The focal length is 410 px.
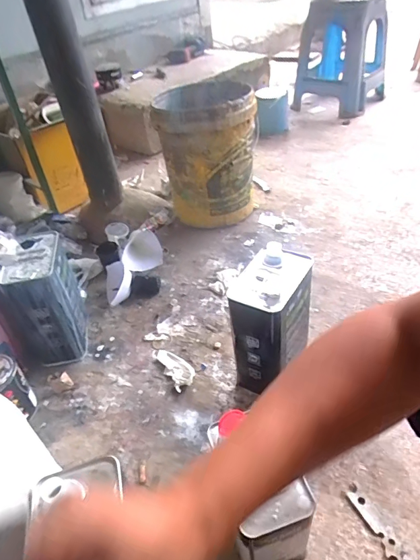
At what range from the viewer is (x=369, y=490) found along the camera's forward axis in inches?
27.22

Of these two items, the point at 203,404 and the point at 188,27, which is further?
the point at 188,27

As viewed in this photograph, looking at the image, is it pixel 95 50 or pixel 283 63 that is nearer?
pixel 95 50

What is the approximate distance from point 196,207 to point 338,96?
1013 mm

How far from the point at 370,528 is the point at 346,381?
19.10 inches

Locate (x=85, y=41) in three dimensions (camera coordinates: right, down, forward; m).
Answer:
(-0.562, -1.074, 1.861)

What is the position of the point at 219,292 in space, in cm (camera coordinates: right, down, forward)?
(2.6, 3.3, 109.2)

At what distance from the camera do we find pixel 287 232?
126.7cm

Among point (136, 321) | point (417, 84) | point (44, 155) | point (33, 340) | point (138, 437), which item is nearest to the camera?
point (138, 437)

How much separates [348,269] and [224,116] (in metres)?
0.520

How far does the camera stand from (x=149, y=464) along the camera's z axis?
755 millimetres

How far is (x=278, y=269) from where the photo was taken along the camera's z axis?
2.482 feet

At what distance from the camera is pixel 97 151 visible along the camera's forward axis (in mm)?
1200

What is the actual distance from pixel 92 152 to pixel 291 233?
0.636 meters

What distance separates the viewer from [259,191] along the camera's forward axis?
143.1 centimetres

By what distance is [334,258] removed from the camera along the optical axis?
1147 millimetres

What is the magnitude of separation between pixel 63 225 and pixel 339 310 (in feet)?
2.806

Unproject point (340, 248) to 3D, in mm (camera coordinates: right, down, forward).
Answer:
(372, -91, 1179)

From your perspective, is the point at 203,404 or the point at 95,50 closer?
the point at 203,404

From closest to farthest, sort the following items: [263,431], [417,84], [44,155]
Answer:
1. [263,431]
2. [44,155]
3. [417,84]

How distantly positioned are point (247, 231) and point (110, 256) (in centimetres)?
42.4

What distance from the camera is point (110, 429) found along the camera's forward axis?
829 mm

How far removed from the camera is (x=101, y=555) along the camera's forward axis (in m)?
0.220
